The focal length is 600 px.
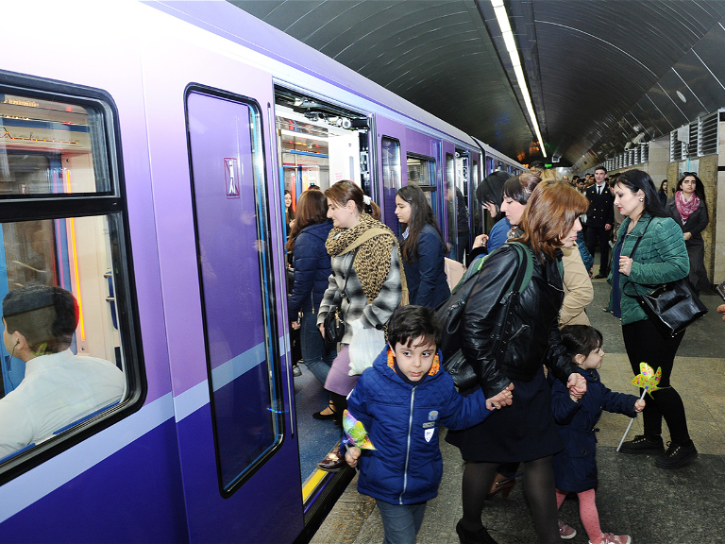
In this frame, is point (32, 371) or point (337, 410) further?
point (337, 410)

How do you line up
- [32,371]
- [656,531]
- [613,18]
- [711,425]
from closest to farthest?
[32,371] → [656,531] → [711,425] → [613,18]

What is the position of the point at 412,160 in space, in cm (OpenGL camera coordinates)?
(50, 113, -604)

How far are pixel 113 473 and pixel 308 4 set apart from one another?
798 cm

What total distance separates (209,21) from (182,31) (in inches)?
10.5

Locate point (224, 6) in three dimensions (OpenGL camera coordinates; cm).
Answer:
(-65, 125, -284)

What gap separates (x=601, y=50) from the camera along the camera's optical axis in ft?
39.6

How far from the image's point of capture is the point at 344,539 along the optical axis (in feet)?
10.4

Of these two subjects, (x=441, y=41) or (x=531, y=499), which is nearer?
(x=531, y=499)

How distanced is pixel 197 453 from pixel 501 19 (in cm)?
924

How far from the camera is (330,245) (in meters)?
3.60

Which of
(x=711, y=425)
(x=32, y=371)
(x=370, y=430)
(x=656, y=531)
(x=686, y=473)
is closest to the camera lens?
(x=32, y=371)

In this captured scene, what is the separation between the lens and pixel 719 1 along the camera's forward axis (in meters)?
7.05

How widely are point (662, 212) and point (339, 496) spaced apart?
266 centimetres

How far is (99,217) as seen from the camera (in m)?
1.86

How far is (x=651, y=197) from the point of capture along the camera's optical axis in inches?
147

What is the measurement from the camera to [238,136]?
2.59 meters

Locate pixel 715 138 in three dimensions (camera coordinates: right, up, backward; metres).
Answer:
(6.15, 2.33, -10.44)

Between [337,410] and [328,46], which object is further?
[328,46]

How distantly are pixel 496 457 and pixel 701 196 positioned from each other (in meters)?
7.46

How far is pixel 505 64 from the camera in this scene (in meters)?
13.8

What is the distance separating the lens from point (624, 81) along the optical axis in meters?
14.0

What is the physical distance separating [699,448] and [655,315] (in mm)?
1214
